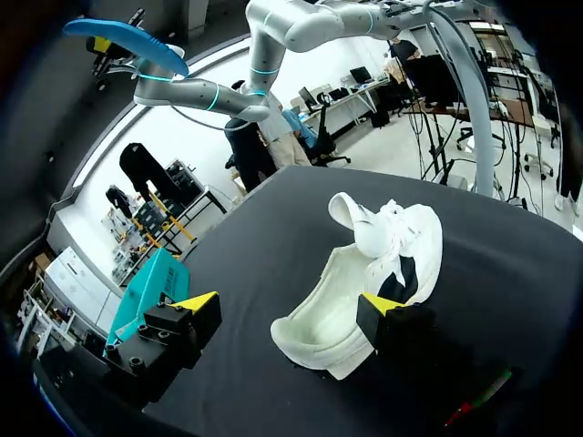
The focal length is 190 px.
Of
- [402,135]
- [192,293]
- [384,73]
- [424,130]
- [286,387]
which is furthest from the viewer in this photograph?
[384,73]

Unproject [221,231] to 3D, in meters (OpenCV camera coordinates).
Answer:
(-0.297, 0.037, 0.806)

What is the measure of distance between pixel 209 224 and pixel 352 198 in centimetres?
311.9

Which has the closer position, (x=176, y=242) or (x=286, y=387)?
(x=286, y=387)

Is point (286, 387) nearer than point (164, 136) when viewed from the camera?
Yes

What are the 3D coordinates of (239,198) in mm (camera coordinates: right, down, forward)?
(-876, -421, 3234)

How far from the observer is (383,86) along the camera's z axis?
2.895 meters

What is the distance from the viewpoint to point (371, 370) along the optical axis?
0.169m

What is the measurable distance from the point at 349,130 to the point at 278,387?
4.294 m

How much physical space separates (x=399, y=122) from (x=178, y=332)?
3835 millimetres

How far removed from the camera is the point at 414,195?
0.346 m

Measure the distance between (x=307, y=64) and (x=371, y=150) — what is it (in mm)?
2277

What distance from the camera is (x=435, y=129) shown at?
5.753ft

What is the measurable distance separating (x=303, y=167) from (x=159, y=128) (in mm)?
2866

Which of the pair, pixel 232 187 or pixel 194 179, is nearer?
pixel 194 179

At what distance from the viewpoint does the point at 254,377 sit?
0.237 m

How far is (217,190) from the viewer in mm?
3016

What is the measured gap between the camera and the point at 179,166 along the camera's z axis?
2.357 metres

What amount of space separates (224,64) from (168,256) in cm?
337.1

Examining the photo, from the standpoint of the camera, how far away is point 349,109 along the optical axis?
3467 millimetres

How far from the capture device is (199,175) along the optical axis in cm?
281.0

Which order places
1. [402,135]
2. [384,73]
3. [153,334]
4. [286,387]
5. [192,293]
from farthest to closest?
[384,73]
[402,135]
[192,293]
[286,387]
[153,334]

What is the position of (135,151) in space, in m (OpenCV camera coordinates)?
(-1.706, -0.792, 1.502)
